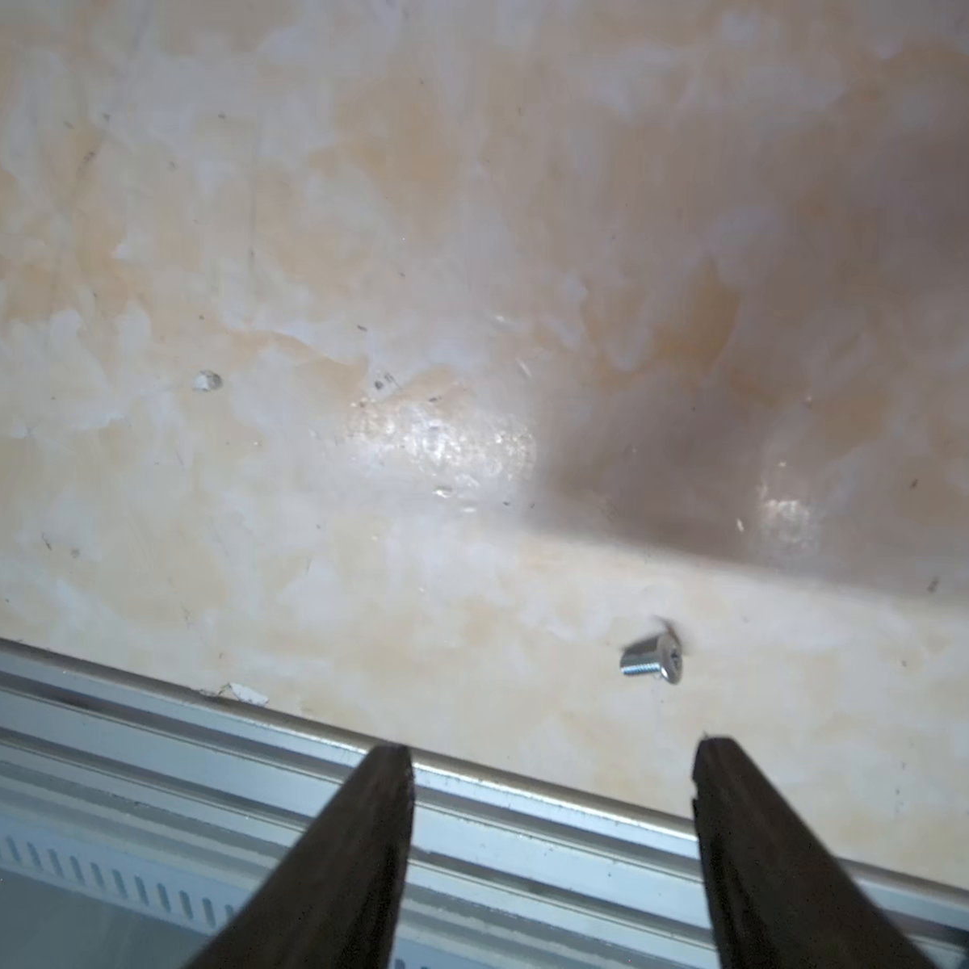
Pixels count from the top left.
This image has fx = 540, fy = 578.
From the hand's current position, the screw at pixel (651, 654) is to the right.
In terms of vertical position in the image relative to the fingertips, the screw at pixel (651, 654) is further up.
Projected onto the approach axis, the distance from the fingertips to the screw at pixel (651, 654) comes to 5.0 cm.
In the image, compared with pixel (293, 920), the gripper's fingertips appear higher.
